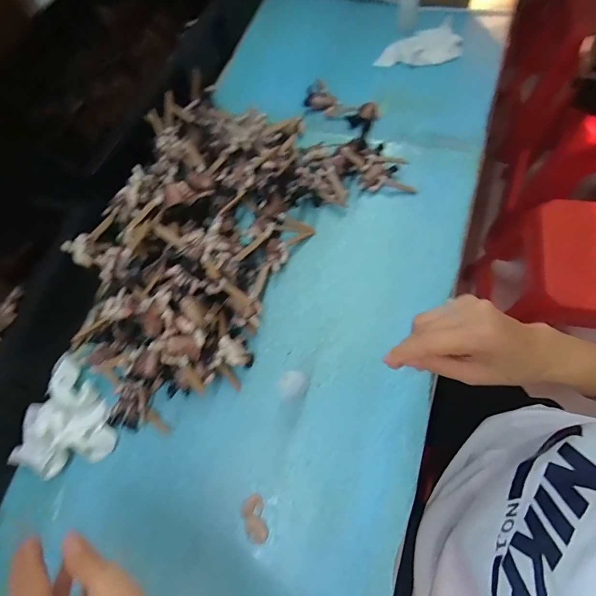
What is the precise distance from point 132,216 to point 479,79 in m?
0.523

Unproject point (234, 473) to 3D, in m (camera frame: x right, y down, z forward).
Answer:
(-0.067, 0.186, 0.392)

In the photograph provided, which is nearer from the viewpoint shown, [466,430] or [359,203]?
[359,203]

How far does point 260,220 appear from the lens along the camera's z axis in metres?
0.483

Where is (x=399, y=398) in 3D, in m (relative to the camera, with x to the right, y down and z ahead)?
(0.112, 0.110, 0.400)

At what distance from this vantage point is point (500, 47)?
57.6cm

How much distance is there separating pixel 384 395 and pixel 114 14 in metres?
0.748

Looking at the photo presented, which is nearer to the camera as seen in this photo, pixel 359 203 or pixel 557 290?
pixel 359 203

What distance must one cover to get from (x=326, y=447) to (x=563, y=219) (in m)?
0.736

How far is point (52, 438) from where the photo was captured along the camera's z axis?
39.1 centimetres

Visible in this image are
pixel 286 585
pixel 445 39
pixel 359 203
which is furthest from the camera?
pixel 445 39

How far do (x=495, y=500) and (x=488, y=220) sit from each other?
4.499 ft

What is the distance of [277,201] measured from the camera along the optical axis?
0.473 metres

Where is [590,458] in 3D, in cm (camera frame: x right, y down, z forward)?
(20.6, 11.3, 25.3)

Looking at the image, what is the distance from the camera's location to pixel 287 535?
1.183 ft

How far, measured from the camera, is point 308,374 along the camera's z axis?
0.421 meters

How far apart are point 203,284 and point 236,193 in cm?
14.0

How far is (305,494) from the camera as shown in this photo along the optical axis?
37.4 centimetres

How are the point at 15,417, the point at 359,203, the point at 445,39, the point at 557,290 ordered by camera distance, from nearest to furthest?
the point at 15,417 → the point at 359,203 → the point at 445,39 → the point at 557,290

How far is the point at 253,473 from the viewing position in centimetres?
39.0

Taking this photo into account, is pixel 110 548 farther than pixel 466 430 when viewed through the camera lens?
No

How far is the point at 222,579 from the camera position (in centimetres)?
35.0

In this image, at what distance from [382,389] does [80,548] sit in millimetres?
295
